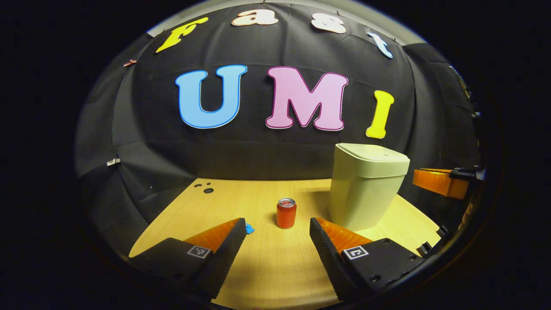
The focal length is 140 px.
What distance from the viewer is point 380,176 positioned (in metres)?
0.239

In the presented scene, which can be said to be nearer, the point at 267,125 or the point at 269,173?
the point at 267,125

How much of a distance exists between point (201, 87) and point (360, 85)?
73.2cm

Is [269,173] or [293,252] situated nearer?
[293,252]

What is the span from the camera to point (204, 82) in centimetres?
45.4

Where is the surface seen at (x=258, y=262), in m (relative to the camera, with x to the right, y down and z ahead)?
(-0.044, 0.313, 0.264)

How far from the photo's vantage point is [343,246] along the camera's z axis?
81 mm

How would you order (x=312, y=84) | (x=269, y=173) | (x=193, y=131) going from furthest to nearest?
(x=269, y=173)
(x=193, y=131)
(x=312, y=84)

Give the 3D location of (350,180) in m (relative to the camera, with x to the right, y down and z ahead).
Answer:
(0.184, 0.060, 0.299)

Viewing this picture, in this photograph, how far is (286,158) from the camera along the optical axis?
2.137 ft

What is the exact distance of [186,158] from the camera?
0.619m

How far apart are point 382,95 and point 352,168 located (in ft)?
1.914

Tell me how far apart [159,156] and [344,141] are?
3.218 feet

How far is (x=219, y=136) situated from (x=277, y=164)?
0.311 m

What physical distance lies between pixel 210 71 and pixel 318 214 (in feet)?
2.626

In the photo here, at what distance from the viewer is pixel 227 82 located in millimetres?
468

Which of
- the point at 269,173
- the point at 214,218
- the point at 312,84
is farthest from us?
the point at 269,173

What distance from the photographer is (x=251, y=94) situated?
1.660 feet

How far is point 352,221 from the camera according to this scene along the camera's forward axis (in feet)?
1.043

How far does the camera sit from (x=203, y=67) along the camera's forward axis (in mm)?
419

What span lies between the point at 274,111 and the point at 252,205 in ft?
1.462

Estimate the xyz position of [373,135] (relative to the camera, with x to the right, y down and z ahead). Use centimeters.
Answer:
(50.9, -13.3, 57.2)

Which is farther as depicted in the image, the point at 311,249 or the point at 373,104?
the point at 373,104
